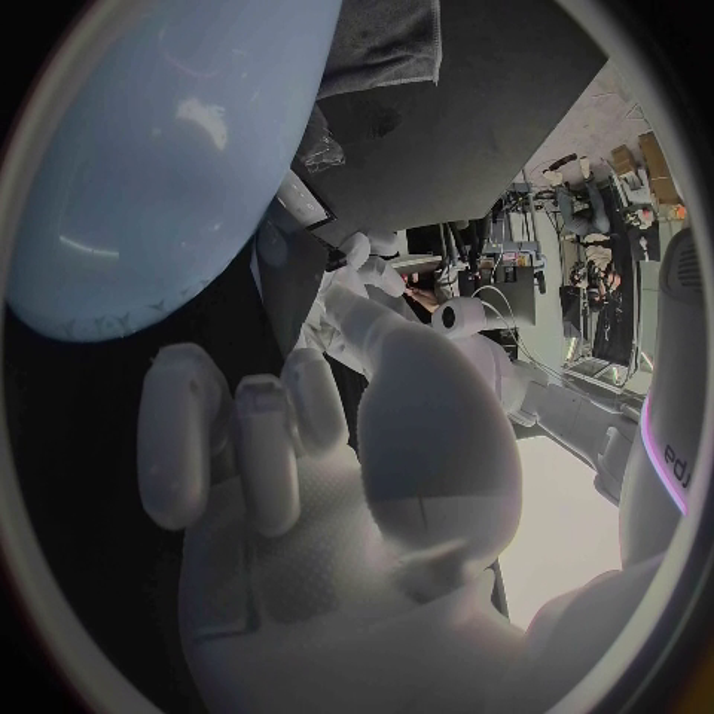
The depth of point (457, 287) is 145.1 centimetres.
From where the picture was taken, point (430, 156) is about 26.6 centimetres away.
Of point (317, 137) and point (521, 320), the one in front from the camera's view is point (317, 137).
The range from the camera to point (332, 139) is 21.6 centimetres.
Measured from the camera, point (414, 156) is 26.8 centimetres away.
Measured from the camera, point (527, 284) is 101.9 centimetres away.
